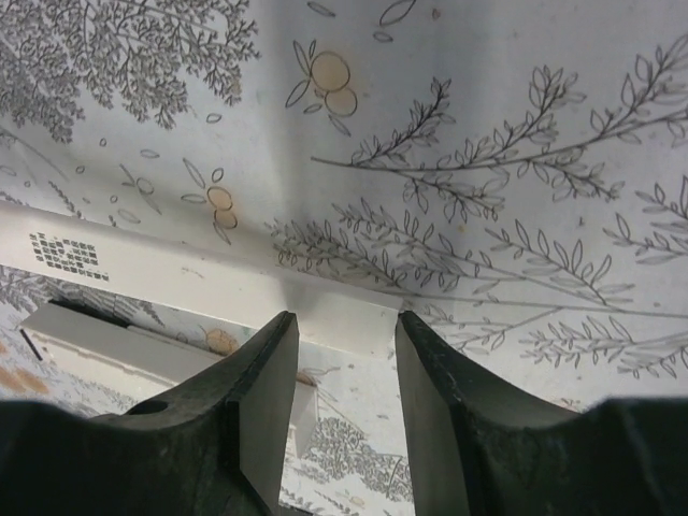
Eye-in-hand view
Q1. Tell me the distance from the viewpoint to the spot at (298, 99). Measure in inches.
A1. Maybe 4.8 inches.

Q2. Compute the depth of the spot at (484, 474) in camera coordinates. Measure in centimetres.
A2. 5.4 centimetres.

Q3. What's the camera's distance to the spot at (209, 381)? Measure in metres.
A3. That's 0.089 metres.

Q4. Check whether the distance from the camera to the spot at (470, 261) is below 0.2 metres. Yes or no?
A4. Yes

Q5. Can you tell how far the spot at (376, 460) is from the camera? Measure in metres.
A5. Close to 0.223 metres.

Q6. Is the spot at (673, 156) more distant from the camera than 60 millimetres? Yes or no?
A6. Yes

